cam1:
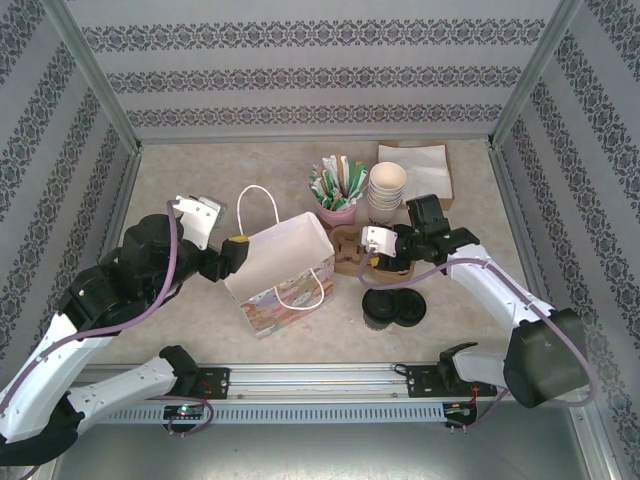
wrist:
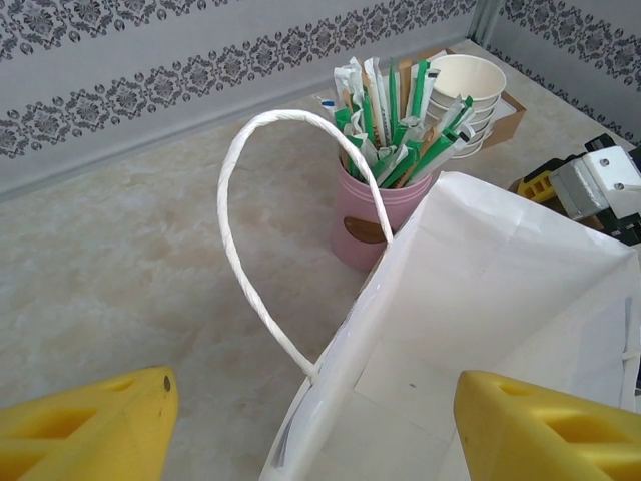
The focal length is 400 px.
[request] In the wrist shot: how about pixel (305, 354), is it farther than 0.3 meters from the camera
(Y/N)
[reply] Y
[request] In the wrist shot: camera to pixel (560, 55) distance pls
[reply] Relative to the camera, pixel (560, 55) sits at a depth of 0.762 meters.
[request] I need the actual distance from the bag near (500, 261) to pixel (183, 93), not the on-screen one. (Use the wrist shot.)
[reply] The vector from the bag near (500, 261) to pixel (183, 93) has a length of 0.577 meters.
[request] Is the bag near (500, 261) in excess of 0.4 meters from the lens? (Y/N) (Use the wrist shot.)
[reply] N
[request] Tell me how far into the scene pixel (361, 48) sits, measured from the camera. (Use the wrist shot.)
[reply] The picture puts pixel (361, 48) at a depth of 0.770 meters.
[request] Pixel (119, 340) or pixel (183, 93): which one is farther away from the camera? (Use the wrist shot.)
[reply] Seen from the camera, of pixel (119, 340) and pixel (183, 93) the further one is pixel (183, 93).
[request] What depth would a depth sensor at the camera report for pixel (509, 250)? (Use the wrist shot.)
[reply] The range from the camera to pixel (509, 250) is 0.252 meters.
